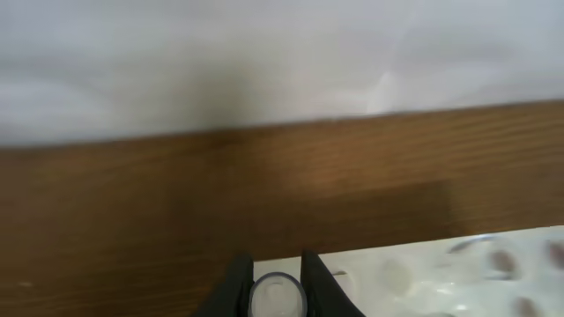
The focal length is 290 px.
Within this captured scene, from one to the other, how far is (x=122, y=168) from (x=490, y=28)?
33.0 cm

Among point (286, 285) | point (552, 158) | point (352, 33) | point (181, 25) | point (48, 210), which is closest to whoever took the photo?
point (286, 285)

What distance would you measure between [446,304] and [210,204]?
0.604 feet

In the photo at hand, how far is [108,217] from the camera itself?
24.7 cm

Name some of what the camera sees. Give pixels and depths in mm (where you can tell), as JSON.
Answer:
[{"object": "rack", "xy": [458, 269], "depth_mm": 141}, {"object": "clear test tube", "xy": [275, 298]}]

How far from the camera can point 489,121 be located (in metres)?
0.29

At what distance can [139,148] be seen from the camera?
0.912ft

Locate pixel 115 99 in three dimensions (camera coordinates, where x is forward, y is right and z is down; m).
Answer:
(0.239, -0.136, -0.050)

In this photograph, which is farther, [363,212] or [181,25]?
[363,212]

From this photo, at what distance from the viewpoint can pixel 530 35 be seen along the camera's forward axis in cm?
22.4

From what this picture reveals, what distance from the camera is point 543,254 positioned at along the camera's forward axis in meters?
0.14

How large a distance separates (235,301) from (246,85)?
0.654 feet

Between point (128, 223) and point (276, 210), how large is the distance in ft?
0.42

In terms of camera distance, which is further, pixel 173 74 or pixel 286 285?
pixel 173 74

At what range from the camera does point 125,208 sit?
250 millimetres

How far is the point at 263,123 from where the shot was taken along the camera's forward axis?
290mm

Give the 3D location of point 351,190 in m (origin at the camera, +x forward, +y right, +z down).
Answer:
(0.257, 0.067, 0.028)

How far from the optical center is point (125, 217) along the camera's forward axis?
24.7cm
